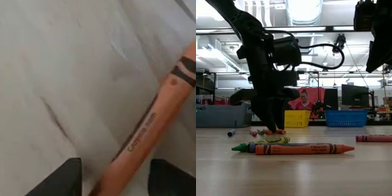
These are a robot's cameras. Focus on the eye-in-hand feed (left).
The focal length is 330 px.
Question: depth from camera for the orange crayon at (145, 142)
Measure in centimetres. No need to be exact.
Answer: Close to 10 cm.

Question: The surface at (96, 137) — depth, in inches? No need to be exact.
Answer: About 4 in.

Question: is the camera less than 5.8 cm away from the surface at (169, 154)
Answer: No

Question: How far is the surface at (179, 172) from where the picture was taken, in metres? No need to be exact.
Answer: Around 0.09 m.

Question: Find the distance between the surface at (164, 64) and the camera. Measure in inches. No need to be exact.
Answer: It's about 4 in away.

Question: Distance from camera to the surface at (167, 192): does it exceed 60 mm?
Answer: Yes

